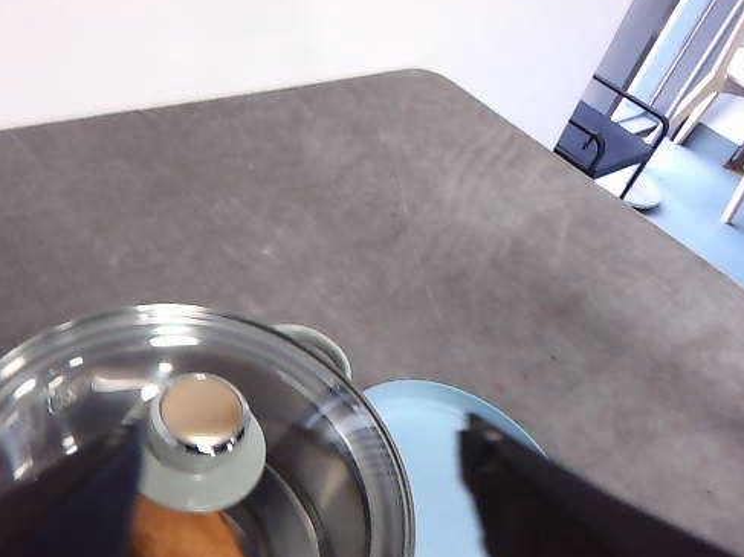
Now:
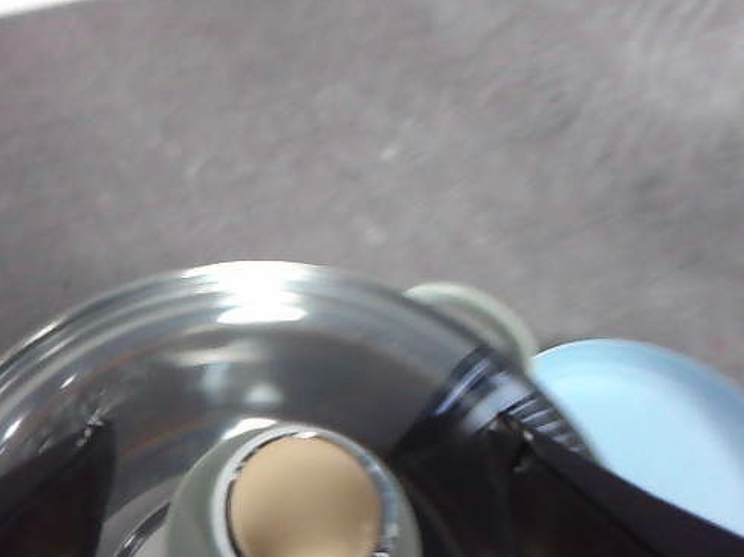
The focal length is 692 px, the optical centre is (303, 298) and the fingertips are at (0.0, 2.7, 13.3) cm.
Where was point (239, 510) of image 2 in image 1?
[167, 413]
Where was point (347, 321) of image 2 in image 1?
[235, 345]
